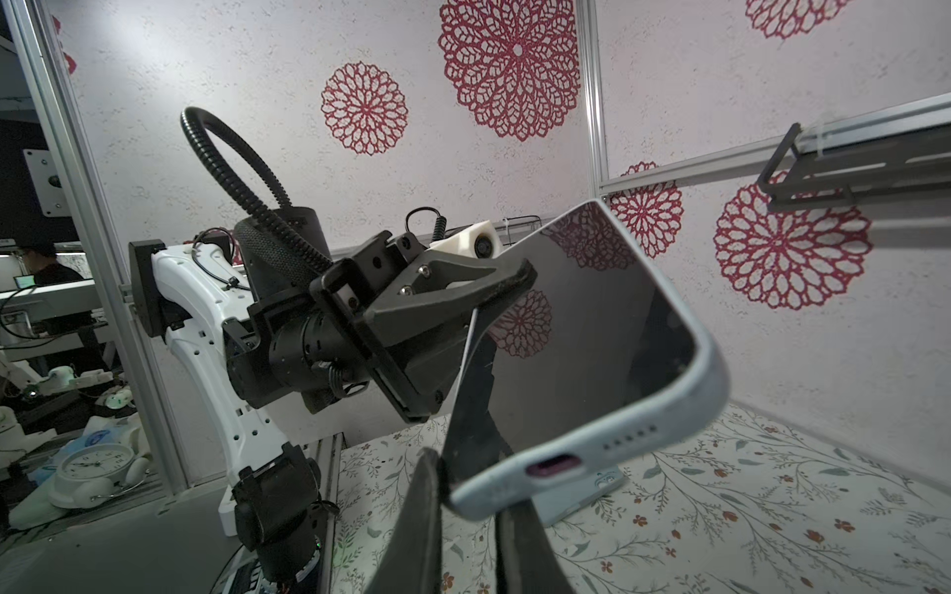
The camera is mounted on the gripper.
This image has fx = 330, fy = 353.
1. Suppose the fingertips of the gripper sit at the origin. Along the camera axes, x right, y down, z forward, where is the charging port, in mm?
(18, -15, -23)
